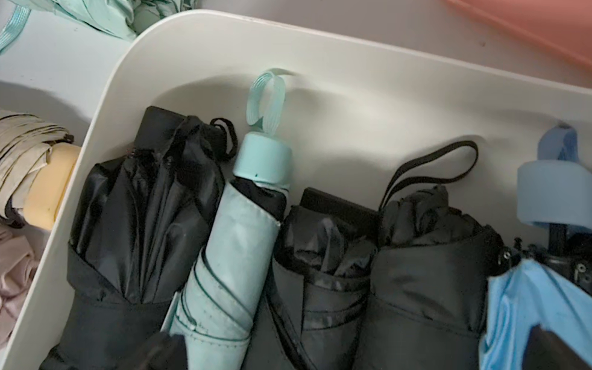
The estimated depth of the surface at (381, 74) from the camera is 21 cm.
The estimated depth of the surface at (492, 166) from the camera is 22 cm.
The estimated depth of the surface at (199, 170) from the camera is 22 cm.
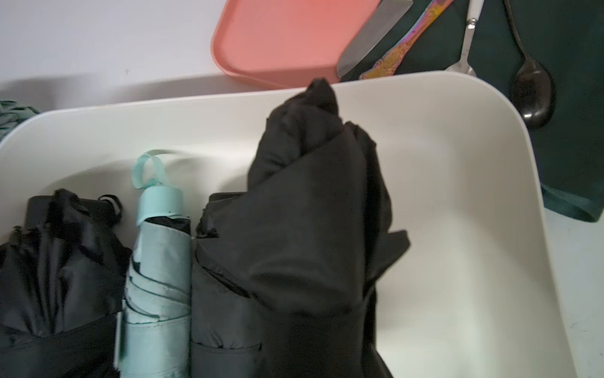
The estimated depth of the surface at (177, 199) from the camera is 21 cm.
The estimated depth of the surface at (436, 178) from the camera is 23 cm.
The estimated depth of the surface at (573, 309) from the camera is 19 cm.
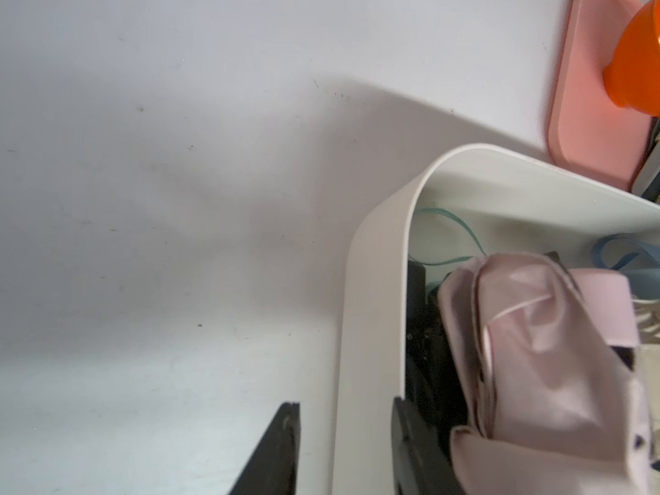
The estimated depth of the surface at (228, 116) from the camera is 17 cm.
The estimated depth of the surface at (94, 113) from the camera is 15 cm.
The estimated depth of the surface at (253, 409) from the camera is 16 cm.
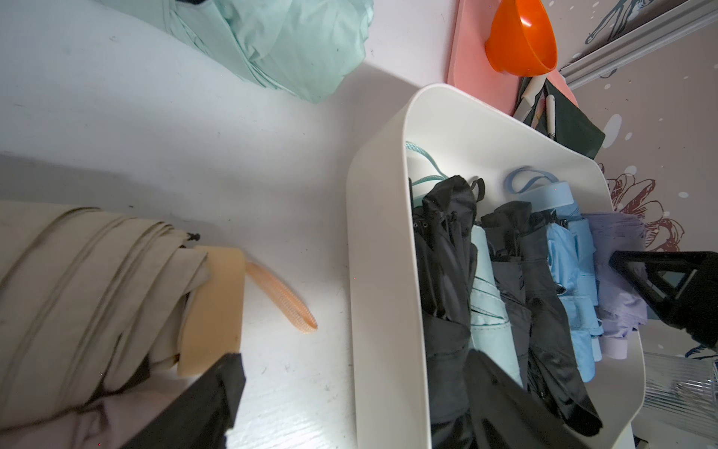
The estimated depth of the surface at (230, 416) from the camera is 9 cm.
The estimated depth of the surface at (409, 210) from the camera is 12 cm.
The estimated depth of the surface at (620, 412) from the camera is 26 cm.
